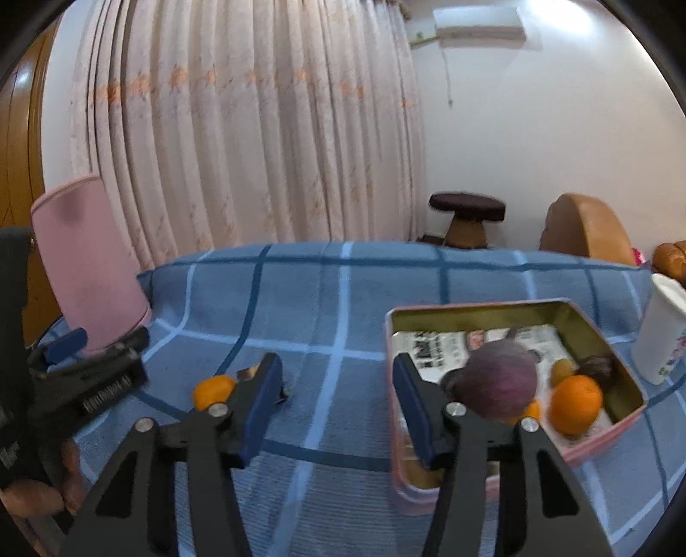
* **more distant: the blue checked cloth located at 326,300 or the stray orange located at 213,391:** The blue checked cloth.
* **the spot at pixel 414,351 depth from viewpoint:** 220 millimeters.
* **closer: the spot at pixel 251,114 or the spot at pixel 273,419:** The spot at pixel 273,419.
